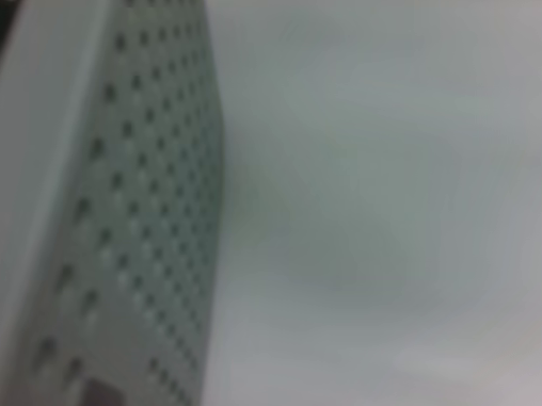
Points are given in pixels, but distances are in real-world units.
Measured point to point, the point at 519,141 and the point at 460,193 are 3 centimeters apart.
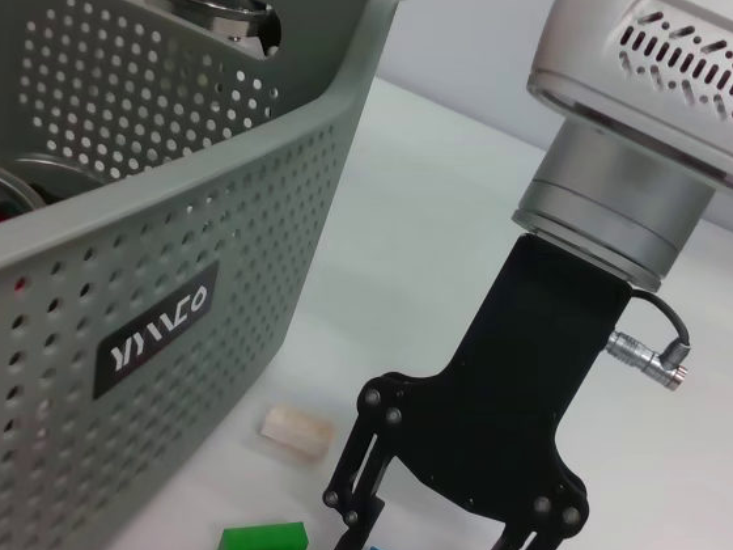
Measured point to point, the point at 590,275 and the pale cream block at 295,430 are 16 centimeters apart.
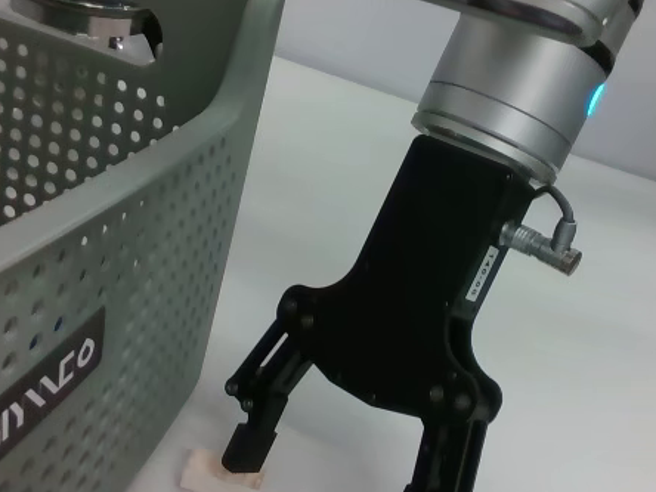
Measured point to point, the small beige block at 213,477 and the point at 322,449 are 6 centimeters apart.
